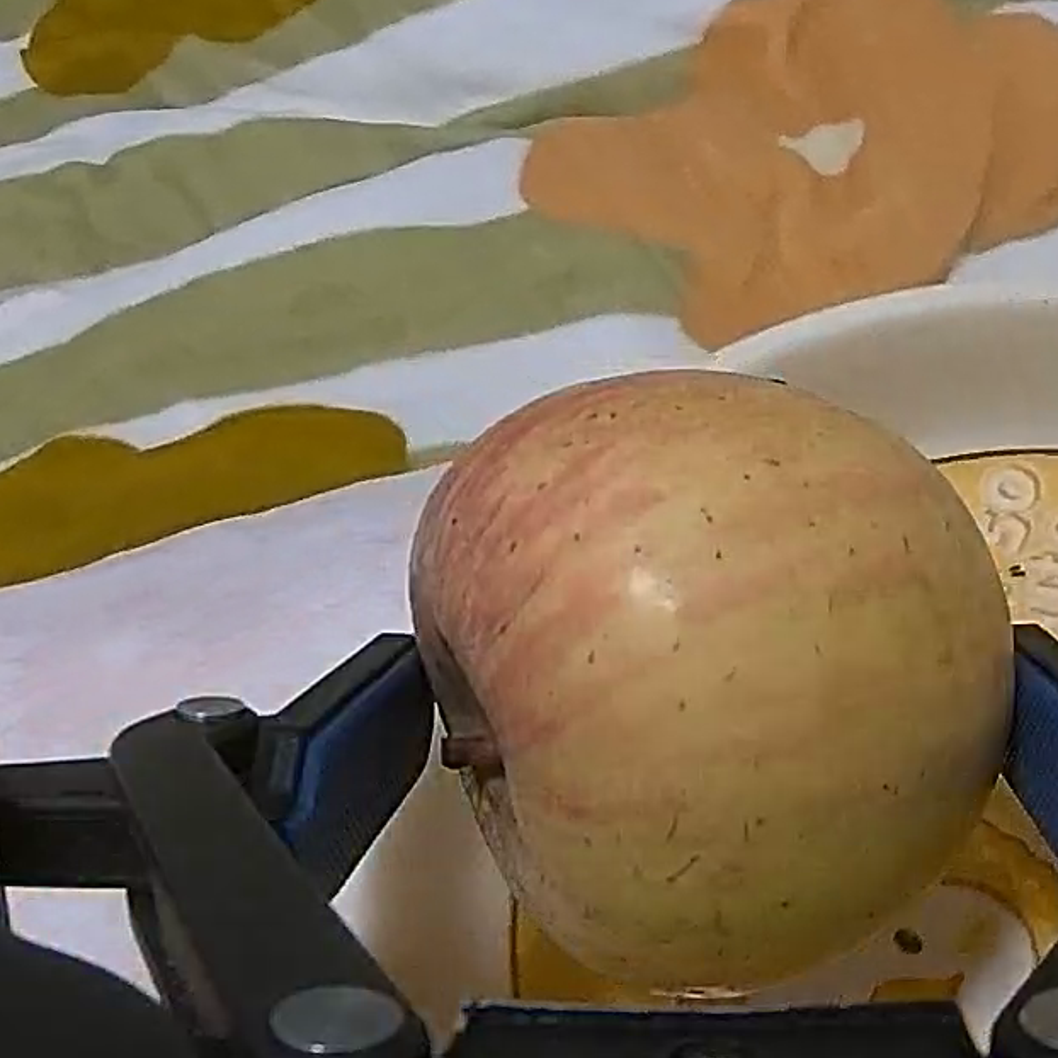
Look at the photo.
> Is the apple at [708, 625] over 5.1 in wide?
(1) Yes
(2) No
(2)
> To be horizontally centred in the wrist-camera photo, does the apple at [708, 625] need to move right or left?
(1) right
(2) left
(2)
